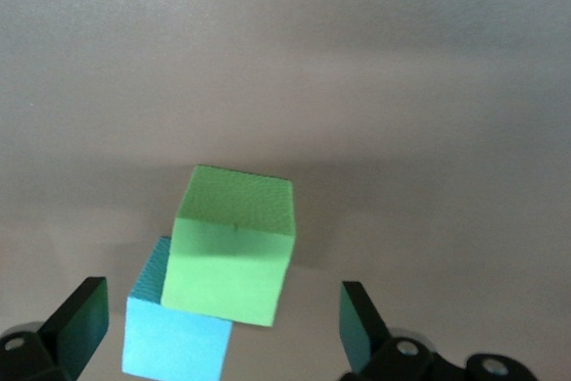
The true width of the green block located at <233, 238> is 2.3 inches.
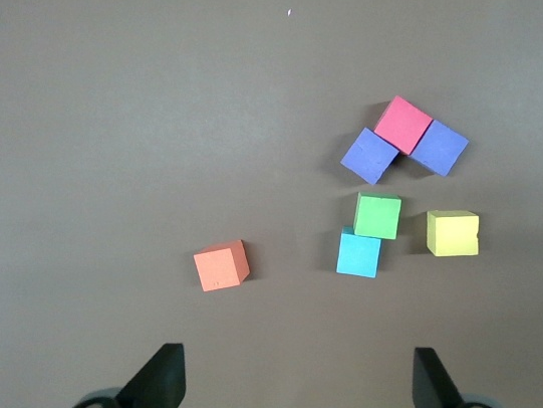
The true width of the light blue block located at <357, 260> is 2.3 inches.
